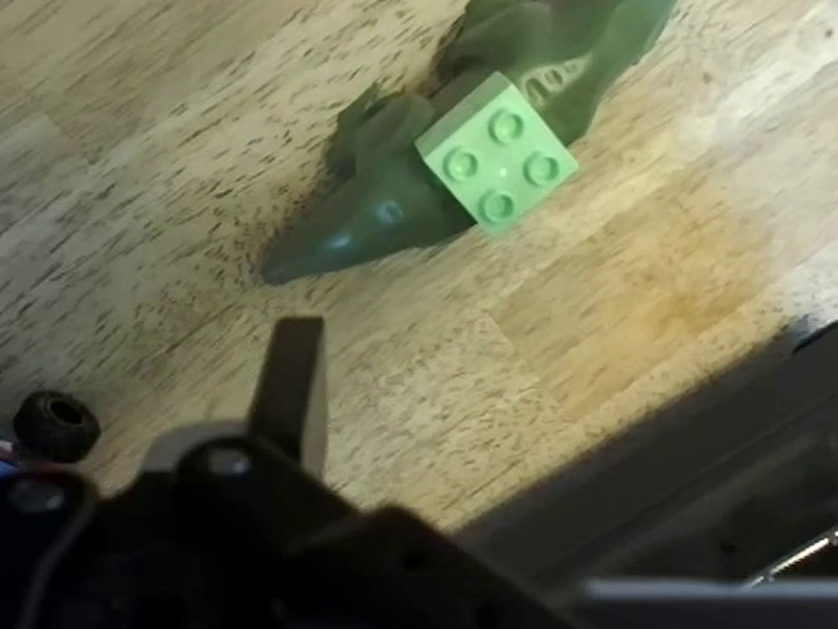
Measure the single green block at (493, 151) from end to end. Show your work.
True size ≈ 3.5 cm
Edge pixels: (454, 106), (537, 203)
Size in the image = √((537 - 454)² + (203 - 106)²) = 128 px
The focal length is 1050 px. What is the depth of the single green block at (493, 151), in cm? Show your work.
Depth = focal length × true size / size in the image = 1050 × 3.5 / 128 = 28.7 cm
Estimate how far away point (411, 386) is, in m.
0.394
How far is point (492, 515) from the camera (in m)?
0.423
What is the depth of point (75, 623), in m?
0.104
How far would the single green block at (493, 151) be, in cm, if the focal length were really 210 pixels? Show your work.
Depth = focal length × true size / size in the image = 210 × 3.5 / 128 = 5.7 cm
